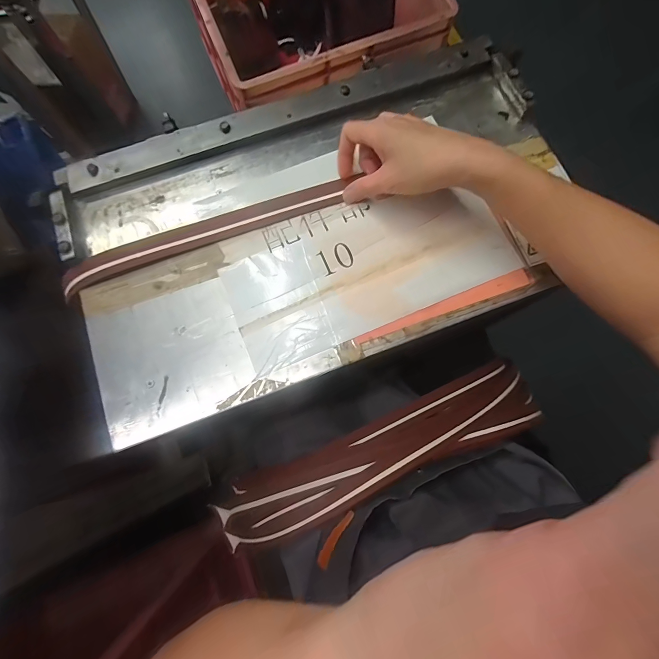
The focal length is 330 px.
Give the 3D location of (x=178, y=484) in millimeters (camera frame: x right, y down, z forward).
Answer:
(-367, 378, 812)

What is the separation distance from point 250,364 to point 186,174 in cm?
23.3

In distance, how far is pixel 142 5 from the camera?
1.211m

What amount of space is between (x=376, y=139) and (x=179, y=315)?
256 millimetres

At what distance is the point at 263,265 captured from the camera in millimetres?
349

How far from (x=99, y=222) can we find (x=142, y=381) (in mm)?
189

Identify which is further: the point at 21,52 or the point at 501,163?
the point at 21,52

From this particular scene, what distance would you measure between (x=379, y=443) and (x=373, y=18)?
3.540 feet

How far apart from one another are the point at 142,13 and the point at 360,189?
5.039ft

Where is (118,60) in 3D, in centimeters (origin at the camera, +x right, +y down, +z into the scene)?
(-80.9, -103.0, 127.8)

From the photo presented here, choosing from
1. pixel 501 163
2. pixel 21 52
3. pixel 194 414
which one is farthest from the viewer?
pixel 21 52

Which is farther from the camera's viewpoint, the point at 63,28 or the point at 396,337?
the point at 63,28

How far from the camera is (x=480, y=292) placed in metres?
0.341

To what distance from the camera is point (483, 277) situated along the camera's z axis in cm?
34.3

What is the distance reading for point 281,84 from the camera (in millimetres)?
881

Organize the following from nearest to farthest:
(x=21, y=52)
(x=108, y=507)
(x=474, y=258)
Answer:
(x=474, y=258) < (x=108, y=507) < (x=21, y=52)

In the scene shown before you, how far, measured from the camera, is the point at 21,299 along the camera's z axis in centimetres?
60.7

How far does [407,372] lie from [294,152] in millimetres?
365

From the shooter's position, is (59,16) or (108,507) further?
(59,16)

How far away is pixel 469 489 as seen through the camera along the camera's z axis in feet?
1.265

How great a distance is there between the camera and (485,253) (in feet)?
1.134

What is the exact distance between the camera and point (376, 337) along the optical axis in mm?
327

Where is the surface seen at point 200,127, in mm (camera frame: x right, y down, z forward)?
(-148, -231, 383)
